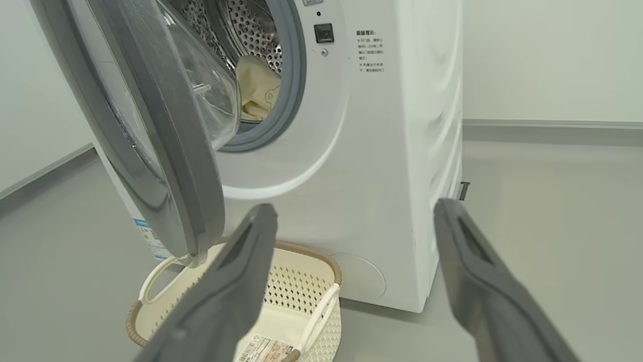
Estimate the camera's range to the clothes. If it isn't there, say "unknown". 693 millimetres.
